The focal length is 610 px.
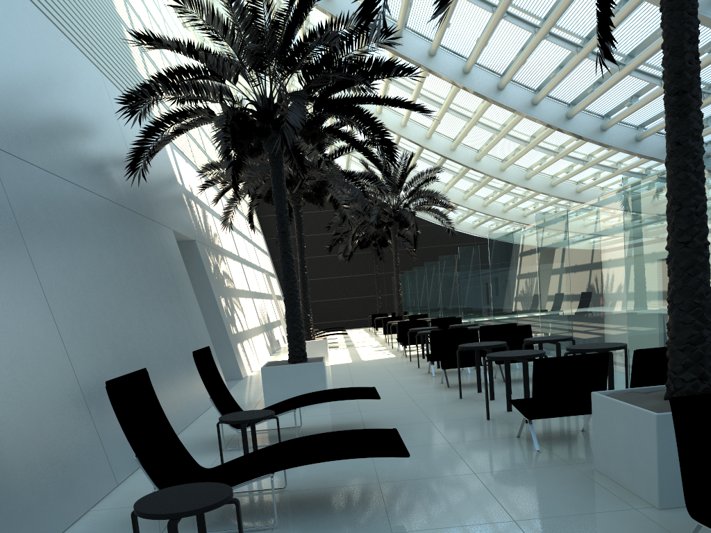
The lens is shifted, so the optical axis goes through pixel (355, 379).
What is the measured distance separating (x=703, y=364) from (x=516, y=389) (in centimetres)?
486

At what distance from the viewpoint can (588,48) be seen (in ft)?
39.5

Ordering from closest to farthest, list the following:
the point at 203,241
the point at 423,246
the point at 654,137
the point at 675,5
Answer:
1. the point at 675,5
2. the point at 203,241
3. the point at 654,137
4. the point at 423,246

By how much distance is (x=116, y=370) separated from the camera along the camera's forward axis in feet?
21.7

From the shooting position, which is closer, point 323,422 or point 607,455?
point 607,455

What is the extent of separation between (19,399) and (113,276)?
3274mm

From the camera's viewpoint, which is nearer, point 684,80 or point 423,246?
point 684,80

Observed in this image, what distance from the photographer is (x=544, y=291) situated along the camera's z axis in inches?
373

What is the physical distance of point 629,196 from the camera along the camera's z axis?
6.55m

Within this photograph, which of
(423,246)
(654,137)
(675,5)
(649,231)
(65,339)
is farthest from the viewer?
(423,246)

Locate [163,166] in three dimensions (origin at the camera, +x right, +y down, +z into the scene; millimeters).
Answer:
(-3994, -4416, 12593)

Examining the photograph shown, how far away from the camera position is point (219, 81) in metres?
9.22

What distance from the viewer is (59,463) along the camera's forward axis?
4.85 m

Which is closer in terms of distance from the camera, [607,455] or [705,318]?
[705,318]

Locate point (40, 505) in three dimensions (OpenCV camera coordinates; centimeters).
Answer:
(-229, 92, 441)

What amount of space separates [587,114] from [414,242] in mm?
9766

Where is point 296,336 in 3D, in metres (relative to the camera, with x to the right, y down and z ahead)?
(-0.98, -0.71, 9.96)

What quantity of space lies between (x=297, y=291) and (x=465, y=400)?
3.34m

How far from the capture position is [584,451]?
554 centimetres

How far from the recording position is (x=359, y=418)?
26.4 ft

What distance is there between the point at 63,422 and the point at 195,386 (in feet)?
14.8

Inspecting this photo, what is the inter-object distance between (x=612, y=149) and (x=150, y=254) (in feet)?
40.9

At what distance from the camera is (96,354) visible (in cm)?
623
